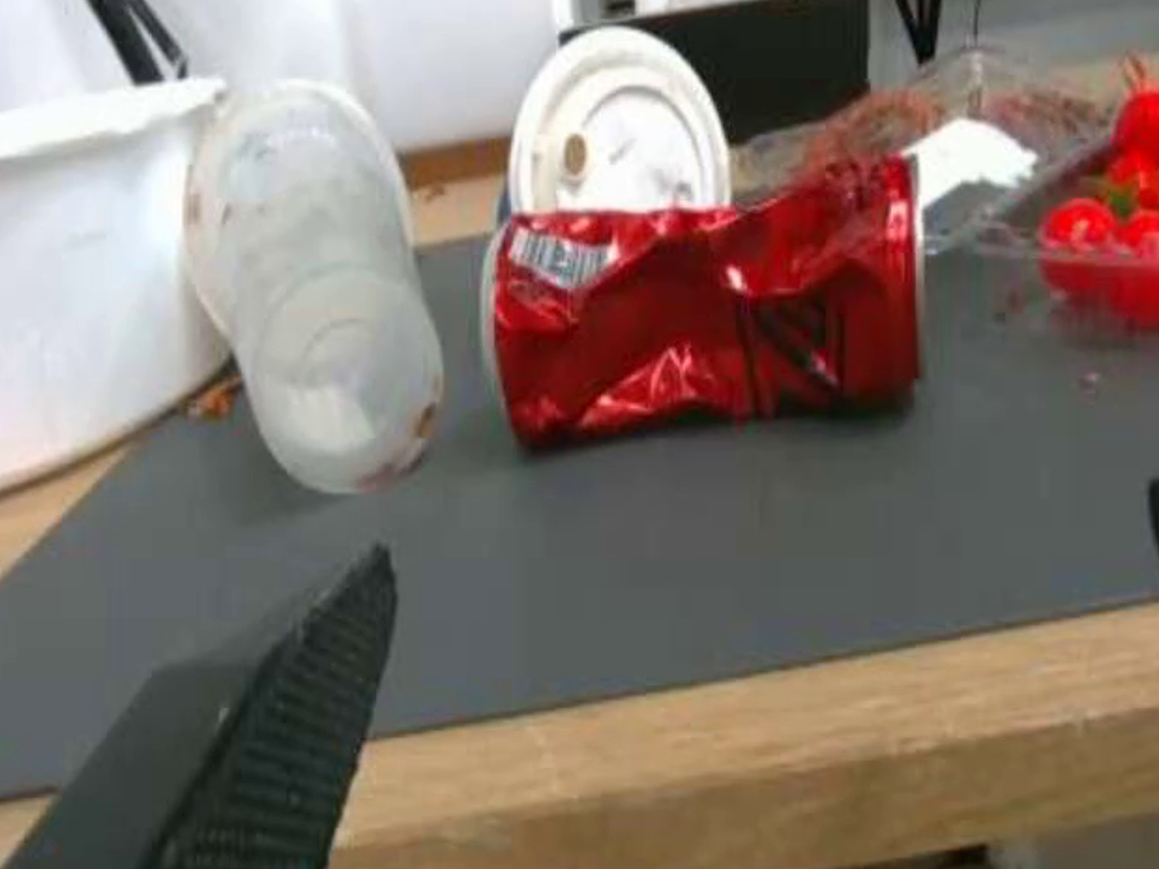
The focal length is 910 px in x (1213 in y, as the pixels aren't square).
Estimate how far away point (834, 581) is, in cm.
22.0
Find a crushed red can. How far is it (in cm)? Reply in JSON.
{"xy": [626, 319], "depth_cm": 28.4}
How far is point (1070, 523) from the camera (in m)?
0.225
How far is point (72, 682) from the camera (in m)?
0.232
